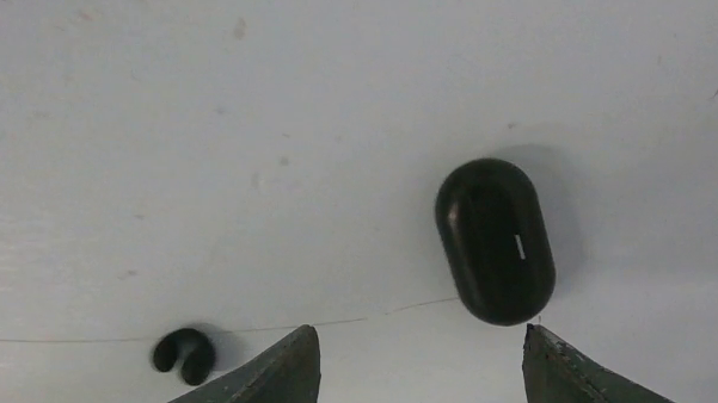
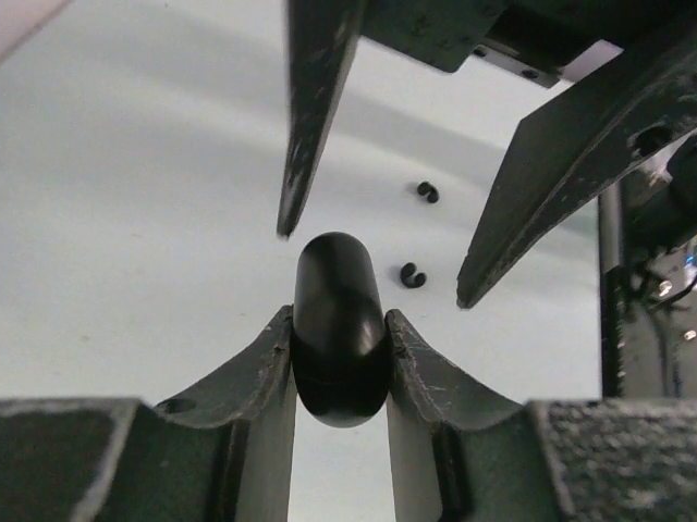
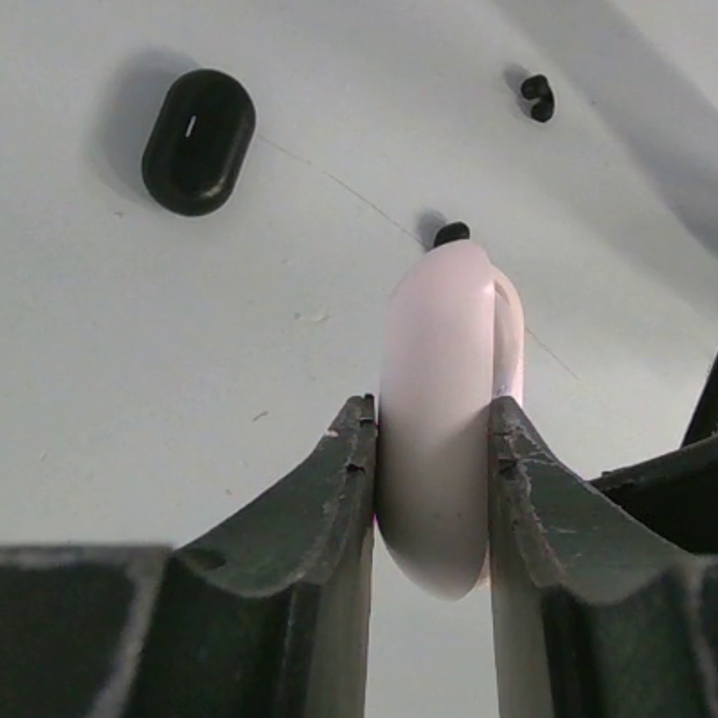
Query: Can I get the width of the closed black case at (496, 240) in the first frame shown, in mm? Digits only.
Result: 39
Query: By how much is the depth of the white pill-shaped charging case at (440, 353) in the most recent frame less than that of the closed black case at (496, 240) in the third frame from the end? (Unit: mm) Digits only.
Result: 56
